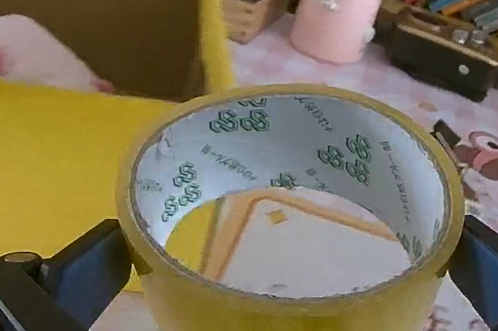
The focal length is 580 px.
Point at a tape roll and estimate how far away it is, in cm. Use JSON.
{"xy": [334, 141], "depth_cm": 16.6}
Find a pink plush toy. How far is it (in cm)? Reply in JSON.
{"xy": [12, 47], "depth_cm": 31.4}
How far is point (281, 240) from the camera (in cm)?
34.5
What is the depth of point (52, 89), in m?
0.210
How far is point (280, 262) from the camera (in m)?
0.327
